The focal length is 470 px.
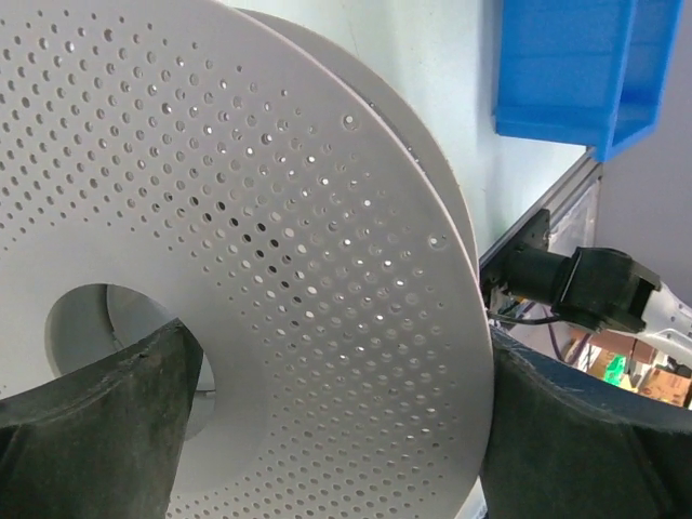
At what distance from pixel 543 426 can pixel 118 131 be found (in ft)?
0.35

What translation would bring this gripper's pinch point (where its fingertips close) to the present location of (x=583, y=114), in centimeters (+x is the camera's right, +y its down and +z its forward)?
(21.5, -14.7, 26.4)

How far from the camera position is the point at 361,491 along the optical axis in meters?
0.13

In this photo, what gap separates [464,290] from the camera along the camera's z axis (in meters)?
0.10

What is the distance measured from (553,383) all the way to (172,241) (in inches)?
3.45

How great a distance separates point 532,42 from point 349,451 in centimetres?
43.0

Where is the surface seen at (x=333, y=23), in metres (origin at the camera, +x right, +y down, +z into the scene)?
(-0.008, -0.152, 0.299)

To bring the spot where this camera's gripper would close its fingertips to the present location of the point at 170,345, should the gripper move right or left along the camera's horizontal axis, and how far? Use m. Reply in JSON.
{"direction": "left", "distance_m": 0.037}

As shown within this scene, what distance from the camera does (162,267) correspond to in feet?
0.37

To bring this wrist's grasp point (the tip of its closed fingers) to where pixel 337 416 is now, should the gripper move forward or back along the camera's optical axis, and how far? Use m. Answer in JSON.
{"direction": "back", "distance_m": 0.029}

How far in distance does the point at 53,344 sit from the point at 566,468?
5.44 inches

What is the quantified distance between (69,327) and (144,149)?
0.07m

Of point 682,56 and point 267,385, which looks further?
point 682,56

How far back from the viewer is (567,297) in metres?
0.50

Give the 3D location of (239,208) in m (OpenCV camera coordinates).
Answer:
(-0.024, -0.011, 0.104)

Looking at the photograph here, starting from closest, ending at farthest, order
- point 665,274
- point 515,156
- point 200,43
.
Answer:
point 200,43, point 515,156, point 665,274

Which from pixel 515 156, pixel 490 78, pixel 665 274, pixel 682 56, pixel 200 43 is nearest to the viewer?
pixel 200 43

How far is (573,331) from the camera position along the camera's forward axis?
84.9cm

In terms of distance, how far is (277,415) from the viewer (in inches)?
4.89

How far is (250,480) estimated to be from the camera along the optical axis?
0.14 metres

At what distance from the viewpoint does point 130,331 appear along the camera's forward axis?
15.3cm

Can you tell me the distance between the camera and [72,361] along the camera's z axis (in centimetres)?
14.4

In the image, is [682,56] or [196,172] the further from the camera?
[682,56]

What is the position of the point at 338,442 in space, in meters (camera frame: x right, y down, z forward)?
(-0.002, 0.049, 0.123)

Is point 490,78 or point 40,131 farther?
point 490,78

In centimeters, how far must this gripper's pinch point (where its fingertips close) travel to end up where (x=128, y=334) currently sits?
6.8

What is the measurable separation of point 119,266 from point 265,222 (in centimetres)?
4.3
